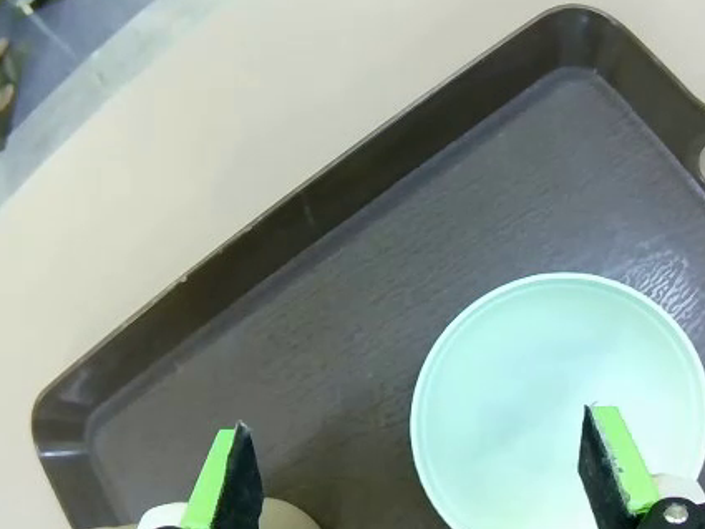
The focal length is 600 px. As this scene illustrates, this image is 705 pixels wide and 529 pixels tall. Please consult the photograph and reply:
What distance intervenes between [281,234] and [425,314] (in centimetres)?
8.0

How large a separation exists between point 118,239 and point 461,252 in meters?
0.20

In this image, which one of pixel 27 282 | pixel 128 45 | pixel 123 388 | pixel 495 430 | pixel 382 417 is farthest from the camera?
pixel 128 45

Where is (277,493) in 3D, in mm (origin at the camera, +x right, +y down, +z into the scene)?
(-38, 114, 284)

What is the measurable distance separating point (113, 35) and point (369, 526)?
5.452 feet

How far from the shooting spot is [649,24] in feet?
0.93

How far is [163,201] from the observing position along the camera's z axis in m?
0.34

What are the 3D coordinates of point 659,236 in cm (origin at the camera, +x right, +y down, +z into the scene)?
(14.4, -1.2, 25.8)

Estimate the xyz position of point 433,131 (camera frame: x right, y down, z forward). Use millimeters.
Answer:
(40, -65, 289)

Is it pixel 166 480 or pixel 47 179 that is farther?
pixel 47 179

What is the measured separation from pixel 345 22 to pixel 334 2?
0.02 metres

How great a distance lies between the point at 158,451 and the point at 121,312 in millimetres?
83

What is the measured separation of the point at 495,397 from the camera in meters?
0.24

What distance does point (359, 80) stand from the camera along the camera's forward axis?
322 mm

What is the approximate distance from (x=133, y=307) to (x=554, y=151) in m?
0.24

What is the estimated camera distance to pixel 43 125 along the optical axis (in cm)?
156.1

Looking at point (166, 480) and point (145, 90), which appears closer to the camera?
point (166, 480)

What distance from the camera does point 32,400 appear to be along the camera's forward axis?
0.34 meters

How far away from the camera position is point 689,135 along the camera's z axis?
10.00 inches

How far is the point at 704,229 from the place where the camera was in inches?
9.96

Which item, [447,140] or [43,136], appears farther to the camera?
[43,136]

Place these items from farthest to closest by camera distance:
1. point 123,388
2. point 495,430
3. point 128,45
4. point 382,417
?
point 128,45 > point 123,388 > point 382,417 > point 495,430

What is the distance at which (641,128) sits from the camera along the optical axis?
27.3cm
